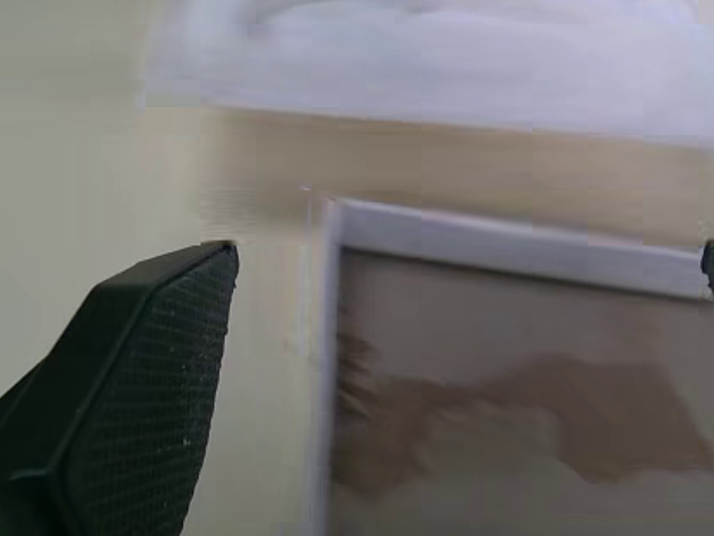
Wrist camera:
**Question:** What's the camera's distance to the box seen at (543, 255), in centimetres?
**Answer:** 19.5 cm

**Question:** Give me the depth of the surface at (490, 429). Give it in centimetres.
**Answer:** 16.7 cm

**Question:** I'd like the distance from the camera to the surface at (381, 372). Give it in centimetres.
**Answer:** 16.8 cm

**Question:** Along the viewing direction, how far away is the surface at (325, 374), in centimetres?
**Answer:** 16.4 cm

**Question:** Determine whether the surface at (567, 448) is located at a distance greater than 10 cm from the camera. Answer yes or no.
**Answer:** yes

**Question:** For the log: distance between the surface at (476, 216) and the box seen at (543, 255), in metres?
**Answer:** 0.023 m

